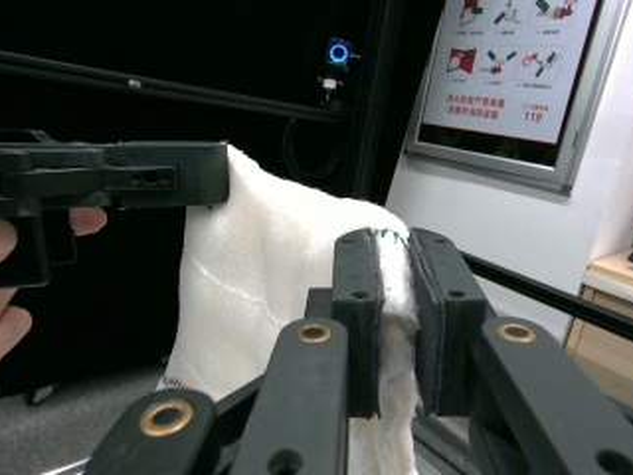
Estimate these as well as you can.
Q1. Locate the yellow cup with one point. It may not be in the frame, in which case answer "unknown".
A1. unknown

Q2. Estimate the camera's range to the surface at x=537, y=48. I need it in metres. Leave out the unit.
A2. 1.22

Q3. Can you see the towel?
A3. Yep

